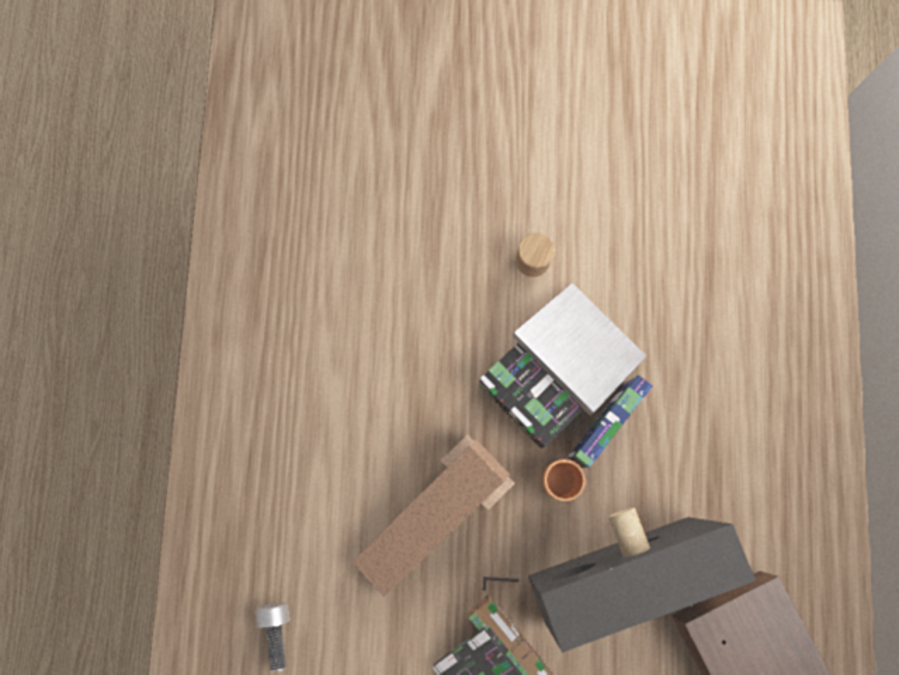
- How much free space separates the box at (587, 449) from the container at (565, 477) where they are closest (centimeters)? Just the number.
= 0.5
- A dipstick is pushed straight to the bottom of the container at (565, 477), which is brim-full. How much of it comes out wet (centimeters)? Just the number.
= 5.8
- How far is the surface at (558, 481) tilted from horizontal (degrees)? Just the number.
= 0
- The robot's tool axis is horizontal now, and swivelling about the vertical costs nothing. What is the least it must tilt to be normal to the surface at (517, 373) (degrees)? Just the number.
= 90
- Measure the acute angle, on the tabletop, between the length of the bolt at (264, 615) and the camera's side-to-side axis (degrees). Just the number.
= 81
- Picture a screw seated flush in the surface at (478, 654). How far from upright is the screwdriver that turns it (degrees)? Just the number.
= 35
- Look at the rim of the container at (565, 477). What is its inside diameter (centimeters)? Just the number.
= 4.2
